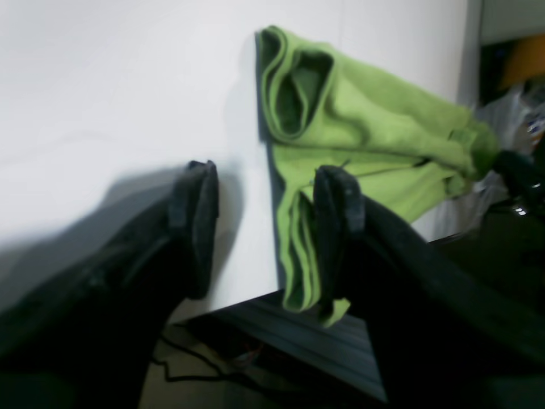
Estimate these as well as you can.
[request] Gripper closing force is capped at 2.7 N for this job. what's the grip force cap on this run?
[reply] The gripper closing force is capped at 2.7 N.
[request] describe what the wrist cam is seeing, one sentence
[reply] Two dark gripper fingers are over the edge of a white table, next to a crumpled green cloth, with some cables visible below.
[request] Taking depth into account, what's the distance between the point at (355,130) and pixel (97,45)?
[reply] The Euclidean distance from the point at (355,130) to pixel (97,45) measures 13.7 cm.
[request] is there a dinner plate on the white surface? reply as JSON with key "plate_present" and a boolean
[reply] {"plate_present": false}
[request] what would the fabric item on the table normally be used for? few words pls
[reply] wiping or drying things
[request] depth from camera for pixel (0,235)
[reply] The z-distance from the camera to pixel (0,235) is 8.8 cm.
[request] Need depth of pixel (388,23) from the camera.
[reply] The distance between the lens and pixel (388,23) is 26.0 cm.
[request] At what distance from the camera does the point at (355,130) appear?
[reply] From the viewpoint of this photo, the point at (355,130) is 18.6 cm away.
